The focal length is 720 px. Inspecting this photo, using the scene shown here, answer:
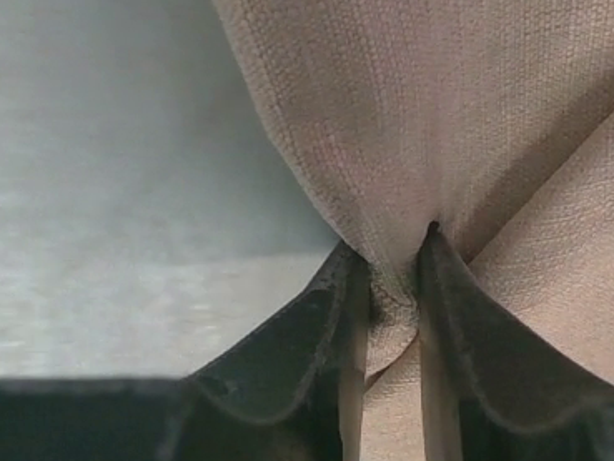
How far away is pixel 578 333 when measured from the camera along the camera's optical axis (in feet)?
0.606

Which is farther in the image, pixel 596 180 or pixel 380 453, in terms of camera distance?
pixel 380 453

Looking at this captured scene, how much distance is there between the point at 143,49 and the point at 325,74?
0.027m

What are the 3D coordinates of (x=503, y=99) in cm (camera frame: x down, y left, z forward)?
(-2.5, -3.7, 13.1)

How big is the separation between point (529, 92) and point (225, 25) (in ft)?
0.198

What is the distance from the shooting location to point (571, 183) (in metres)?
0.145

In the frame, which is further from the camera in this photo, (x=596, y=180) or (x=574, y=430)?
(x=596, y=180)

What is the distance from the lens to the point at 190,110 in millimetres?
119

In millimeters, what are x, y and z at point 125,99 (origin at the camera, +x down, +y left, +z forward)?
(-21, 28, 115)

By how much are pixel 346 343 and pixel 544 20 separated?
0.219 feet

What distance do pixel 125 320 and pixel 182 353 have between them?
0.017 metres

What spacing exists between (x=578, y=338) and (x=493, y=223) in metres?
0.054

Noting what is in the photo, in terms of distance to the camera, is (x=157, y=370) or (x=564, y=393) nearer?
(x=564, y=393)

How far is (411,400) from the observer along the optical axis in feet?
0.544

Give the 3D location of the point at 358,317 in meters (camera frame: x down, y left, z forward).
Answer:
(0.014, -0.009, 0.117)

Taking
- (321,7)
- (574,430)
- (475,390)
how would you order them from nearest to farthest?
(574,430) → (475,390) → (321,7)

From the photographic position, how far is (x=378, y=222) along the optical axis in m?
0.130

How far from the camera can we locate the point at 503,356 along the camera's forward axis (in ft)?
0.275

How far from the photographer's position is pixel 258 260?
0.483 feet

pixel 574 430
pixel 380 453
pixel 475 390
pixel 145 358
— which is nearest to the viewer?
pixel 574 430

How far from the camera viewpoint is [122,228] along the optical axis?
5.20 inches

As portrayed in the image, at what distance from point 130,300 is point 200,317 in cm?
1.5

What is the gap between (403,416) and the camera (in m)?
0.169
